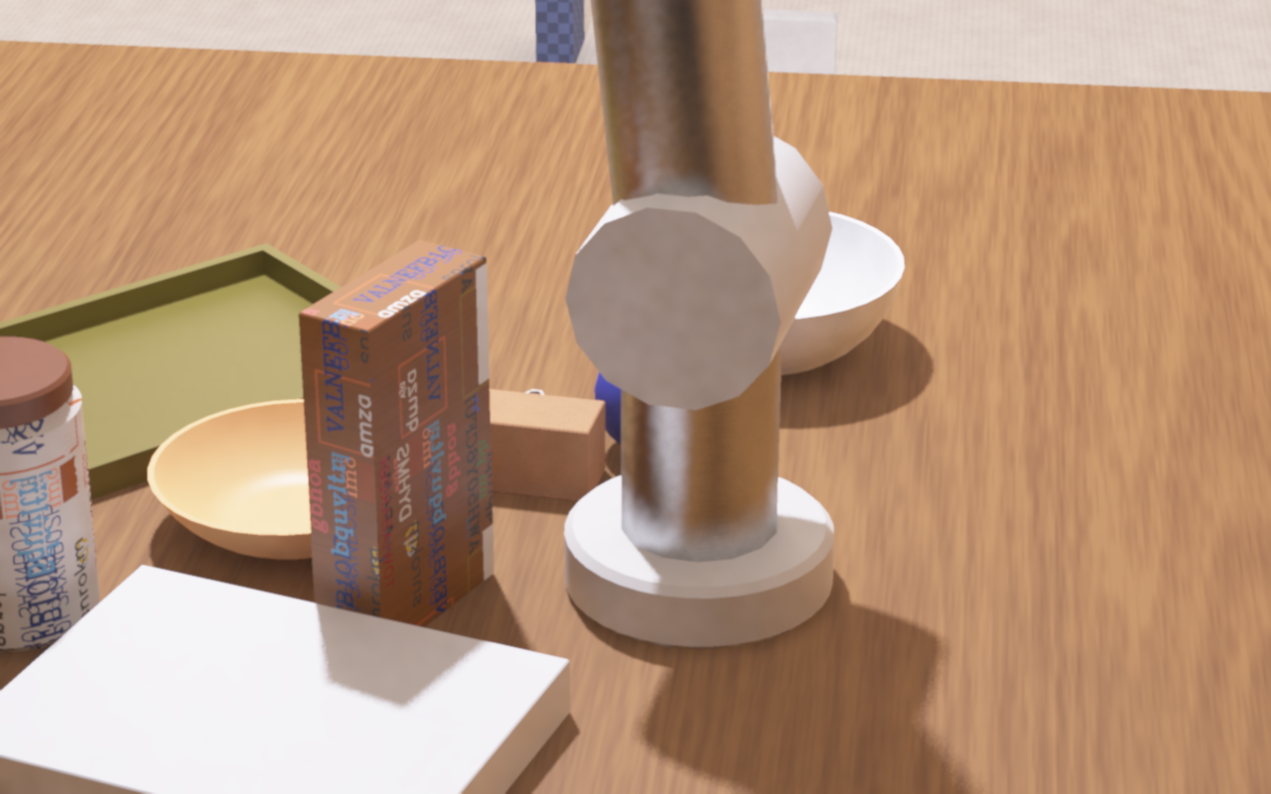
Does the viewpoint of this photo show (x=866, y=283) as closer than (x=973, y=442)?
No

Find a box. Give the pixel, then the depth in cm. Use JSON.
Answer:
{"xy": [400, 436], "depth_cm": 140.2}

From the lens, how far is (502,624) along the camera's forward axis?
1.47 meters

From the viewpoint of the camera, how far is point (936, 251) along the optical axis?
6.131 ft

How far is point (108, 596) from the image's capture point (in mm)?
1433

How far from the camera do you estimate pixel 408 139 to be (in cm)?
203.6

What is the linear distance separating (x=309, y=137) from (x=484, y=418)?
62.2 centimetres

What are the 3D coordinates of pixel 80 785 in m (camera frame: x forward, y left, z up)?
(1.300, 0.241, -0.169)

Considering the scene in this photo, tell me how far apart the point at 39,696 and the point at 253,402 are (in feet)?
1.16

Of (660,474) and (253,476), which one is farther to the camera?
(253,476)

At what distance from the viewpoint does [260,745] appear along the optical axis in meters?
1.32

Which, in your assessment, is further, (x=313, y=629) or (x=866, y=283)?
(x=866, y=283)

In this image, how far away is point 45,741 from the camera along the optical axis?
1.32 m

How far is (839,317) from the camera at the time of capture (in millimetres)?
1657

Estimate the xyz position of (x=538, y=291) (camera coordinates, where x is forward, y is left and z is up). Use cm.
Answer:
(181.6, 5.9, 6.4)

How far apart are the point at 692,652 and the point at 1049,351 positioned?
39.5 cm

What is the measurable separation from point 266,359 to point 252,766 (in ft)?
1.51

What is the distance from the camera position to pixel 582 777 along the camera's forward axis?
4.422 ft
